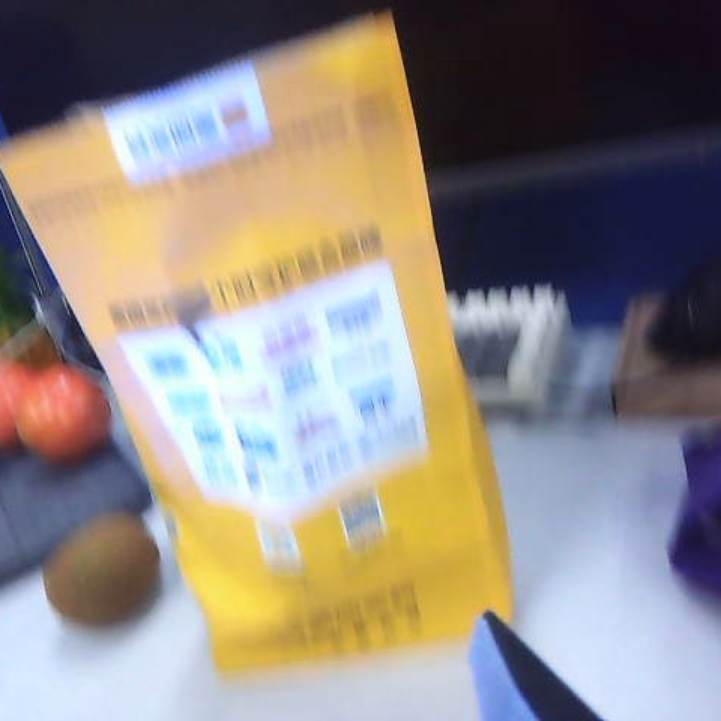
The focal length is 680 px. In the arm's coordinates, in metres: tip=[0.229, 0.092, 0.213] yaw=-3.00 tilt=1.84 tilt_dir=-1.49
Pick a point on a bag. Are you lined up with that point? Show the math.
Bag: at (268, 362)
Where the gripper would land if it went straight down: below the image
Gap right in the image ≈ -0.001 m
Gap up in the image ≈ 0.174 m
Image right, in the arm's axes = (cos(yaw), sin(yaw)) = (cos(-3.00), sin(-3.00)) = (-0.990, -0.141)
Image up, in the arm's axes = (-sin(yaw), cos(yaw)) = (0.141, -0.990)
Move = gap right × image right + gap up × image up = -0.001 × (-0.990, -0.141) + 0.174 × (0.141, -0.990) = (0.026, -0.172) m
Target = tip + move = (0.229, 0.092) + (0.026, -0.172) = (0.255, -0.080) m
Distance to move = √(0.026² + (-0.172)²) = 0.174 m
Lined up (within 0.02 m)? 0.174 ≥ 0.02, so no
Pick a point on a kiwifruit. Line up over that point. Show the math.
Kiwifruit: at (104, 568)
Where the gripper would land if it went straight down: below the image
Gap right in the image ≈ -0.136 m
Gap up in the image ≈ 0.274 m
Image right, in the arm's axes = (cos(yaw), sin(yaw)) = (cos(-3.00), sin(-3.00)) = (-0.990, -0.141)
Image up, in the arm's axes = (-sin(yaw), cos(yaw)) = (0.141, -0.990)
Move = gap right × image right + gap up × image up = -0.136 × (-0.990, -0.141) + 0.274 × (0.141, -0.990) = (0.173, -0.252) m
Target = tip + move = (0.229, 0.092) + (0.173, -0.252) = (0.402, -0.160) m
Distance to move = √(0.173² + (-0.252)²) = 0.306 m
Lined up before moving (within 0.02 m)? 0.306 ≥ 0.02, so no
